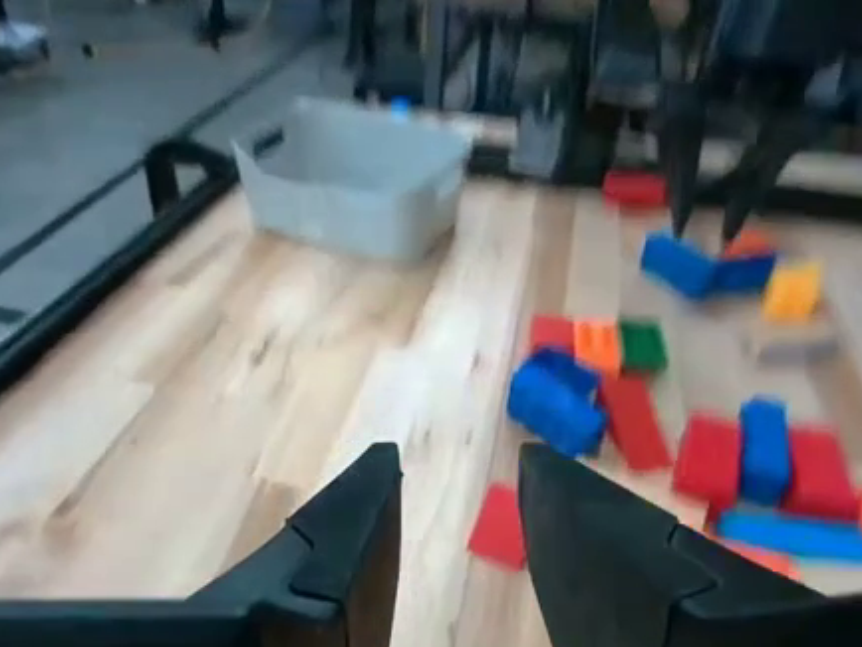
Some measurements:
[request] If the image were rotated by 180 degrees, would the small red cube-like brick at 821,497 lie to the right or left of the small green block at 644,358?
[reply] left
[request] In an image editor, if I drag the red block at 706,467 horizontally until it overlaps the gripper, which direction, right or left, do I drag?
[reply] left
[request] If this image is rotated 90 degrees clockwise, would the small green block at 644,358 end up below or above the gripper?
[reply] below
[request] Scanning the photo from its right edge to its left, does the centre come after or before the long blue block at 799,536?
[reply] after
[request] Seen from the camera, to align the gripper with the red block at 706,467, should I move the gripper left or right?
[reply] right
